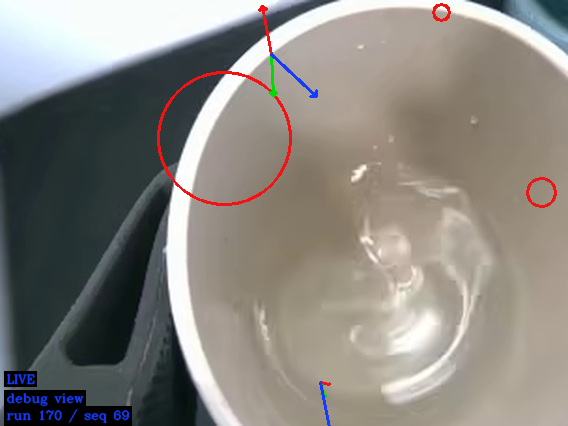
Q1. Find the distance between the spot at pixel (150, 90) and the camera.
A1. The camera is separated from the spot at pixel (150, 90) by 0.358 m.

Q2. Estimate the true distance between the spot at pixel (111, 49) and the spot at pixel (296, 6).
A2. The actual distance between the spot at pixel (111, 49) and the spot at pixel (296, 6) is close to 0.109 m.

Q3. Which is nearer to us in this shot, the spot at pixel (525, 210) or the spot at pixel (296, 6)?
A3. Comparing how far the spot at pixel (525, 210) and the spot at pixel (296, 6) are from the camera, the nearer is the spot at pixel (525, 210).

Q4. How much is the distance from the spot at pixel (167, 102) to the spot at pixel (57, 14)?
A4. The distance of the spot at pixel (167, 102) from the spot at pixel (57, 14) is about 0.071 m.

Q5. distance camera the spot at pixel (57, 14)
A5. Along the camera's viewing axis, the spot at pixel (57, 14) is 0.322 m out.

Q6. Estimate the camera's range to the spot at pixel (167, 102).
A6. Looking through the camera, the spot at pixel (167, 102) is about 0.352 m away.

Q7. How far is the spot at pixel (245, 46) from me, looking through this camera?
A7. Relative to the camera, the spot at pixel (245, 46) sits at a depth of 0.346 m.

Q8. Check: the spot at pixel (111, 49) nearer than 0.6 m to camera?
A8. yep

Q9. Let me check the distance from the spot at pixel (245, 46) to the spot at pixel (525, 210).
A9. A string stretched from the spot at pixel (245, 46) to the spot at pixel (525, 210) would measure 0.264 m.

